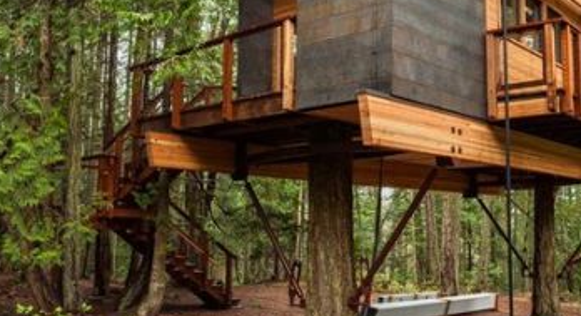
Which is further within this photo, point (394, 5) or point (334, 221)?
point (334, 221)

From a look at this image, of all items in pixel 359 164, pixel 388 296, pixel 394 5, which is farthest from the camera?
pixel 388 296

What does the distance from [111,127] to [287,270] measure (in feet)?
22.8

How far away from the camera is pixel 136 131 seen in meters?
11.8

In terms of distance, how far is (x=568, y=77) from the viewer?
8.50 meters

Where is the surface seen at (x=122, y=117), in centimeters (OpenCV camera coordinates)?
(-646, -163, 2915)

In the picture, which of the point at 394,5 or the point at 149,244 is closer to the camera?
the point at 394,5

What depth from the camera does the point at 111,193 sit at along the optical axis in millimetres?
12647

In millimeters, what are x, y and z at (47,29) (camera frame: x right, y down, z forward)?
(-3489, -1885, 10787)

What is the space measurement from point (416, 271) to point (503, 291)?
5364 mm

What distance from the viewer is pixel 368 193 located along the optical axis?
35.1m

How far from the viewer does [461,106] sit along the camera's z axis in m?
9.01

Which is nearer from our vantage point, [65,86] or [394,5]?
[394,5]

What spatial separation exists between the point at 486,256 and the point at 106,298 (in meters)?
16.9

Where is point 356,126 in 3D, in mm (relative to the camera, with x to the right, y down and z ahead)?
(938, -453, 10159)

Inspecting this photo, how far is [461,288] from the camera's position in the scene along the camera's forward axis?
90.8 ft

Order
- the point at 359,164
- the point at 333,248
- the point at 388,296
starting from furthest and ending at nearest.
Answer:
1. the point at 388,296
2. the point at 359,164
3. the point at 333,248

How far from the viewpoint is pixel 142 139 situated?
11738 millimetres

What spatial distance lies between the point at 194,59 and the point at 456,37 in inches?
141

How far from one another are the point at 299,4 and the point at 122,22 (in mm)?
2475

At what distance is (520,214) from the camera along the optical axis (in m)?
30.7

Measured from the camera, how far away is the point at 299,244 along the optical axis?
25042 mm

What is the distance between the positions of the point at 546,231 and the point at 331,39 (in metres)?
9.15
